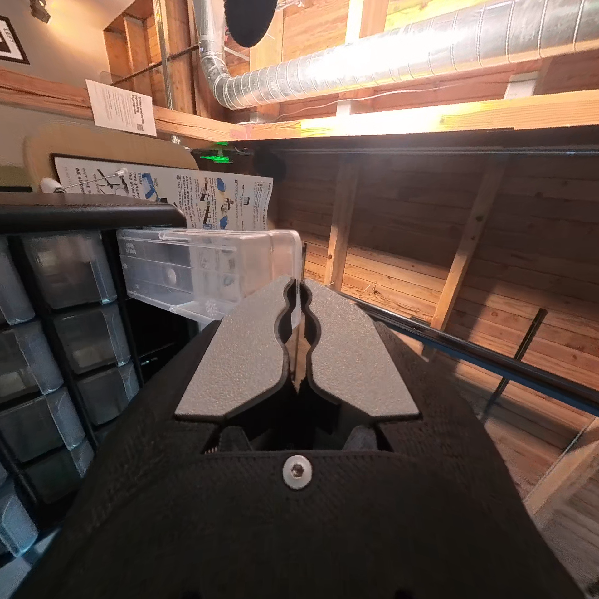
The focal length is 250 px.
Query: How much more distant from the viewpoint is the spot at pixel (7,313) than the spot at pixel (496,475)?
Result: about 10.2 cm
Query: I'm trying to figure out if the spot at pixel (183,114) or the spot at pixel (109,15) is closer to the camera. Which?
Result: the spot at pixel (183,114)
Query: the camera and the spot at pixel (504,121) more than 200 cm apart? True or false?
Result: false
Query: depth of the spot at pixel (46,424)
Result: about 19.8 cm
Query: the depth at the spot at pixel (580,579)?
Result: about 212.0 cm
Query: Find the real distance, not the image one, between the spot at pixel (504,121) and the spot at pixel (580,579).
Result: about 361.4 cm
